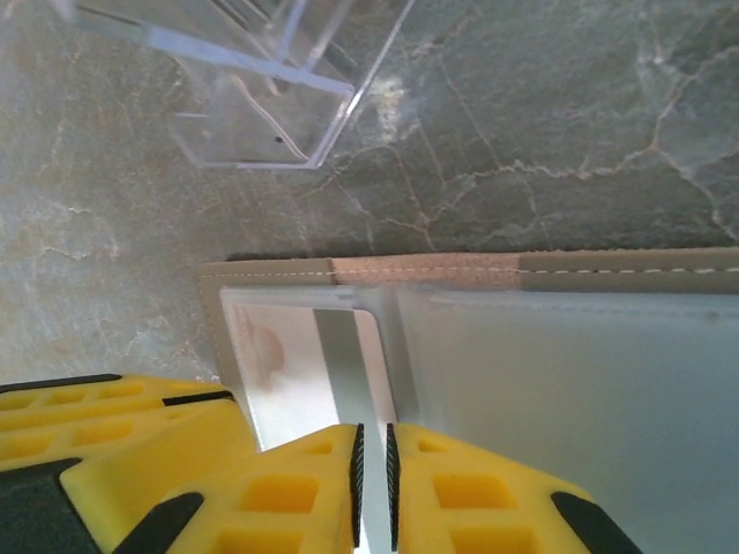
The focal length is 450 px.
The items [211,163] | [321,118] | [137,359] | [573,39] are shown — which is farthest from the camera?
[137,359]

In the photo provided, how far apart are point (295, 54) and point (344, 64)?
0.046 ft

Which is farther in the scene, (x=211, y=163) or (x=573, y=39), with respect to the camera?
(x=211, y=163)

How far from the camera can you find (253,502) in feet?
0.224

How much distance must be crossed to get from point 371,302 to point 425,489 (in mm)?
44

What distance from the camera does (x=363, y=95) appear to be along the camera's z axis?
0.290 feet

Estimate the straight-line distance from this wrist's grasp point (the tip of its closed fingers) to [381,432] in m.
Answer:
0.015

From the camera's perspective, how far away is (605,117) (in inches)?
2.54

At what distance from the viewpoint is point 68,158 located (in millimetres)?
185

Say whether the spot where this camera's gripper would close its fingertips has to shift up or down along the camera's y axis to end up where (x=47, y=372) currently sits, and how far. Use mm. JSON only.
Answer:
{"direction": "down", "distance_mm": 35}

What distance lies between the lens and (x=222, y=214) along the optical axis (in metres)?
0.130

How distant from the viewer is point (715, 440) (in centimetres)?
6.5

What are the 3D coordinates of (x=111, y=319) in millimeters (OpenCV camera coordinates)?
(-123, 22, 210)

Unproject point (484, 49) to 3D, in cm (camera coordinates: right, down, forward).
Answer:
(1.8, -3.6, 7.2)

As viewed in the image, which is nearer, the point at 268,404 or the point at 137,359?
the point at 268,404

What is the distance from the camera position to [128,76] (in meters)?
0.138

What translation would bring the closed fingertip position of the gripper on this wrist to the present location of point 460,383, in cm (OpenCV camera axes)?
(1.7, -1.3, -0.2)

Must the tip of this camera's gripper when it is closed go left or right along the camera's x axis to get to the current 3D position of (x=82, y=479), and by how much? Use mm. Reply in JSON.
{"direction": "left", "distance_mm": 47}

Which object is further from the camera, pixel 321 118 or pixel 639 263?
pixel 321 118

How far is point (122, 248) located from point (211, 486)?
0.466ft

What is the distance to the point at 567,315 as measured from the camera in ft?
0.249

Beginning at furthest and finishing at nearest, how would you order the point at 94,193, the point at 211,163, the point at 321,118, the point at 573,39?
the point at 94,193, the point at 211,163, the point at 321,118, the point at 573,39

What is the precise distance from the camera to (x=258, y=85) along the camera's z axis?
10.5 cm

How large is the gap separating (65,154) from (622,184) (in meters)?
0.207

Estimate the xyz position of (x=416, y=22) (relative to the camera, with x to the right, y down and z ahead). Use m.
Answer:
(0.007, -0.043, 0.078)

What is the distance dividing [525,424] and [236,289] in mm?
86

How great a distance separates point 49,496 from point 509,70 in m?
0.098
